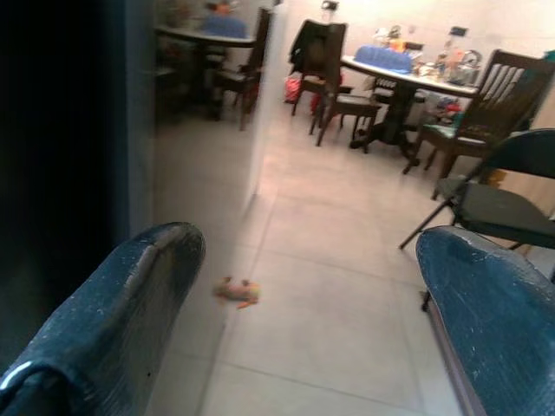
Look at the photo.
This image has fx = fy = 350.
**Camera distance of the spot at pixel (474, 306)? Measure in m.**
0.076

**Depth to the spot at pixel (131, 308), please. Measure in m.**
0.062

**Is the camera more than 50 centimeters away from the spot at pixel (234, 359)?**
Yes

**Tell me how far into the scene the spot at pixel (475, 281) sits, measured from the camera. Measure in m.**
0.076

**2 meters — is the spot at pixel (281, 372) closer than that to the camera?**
Yes

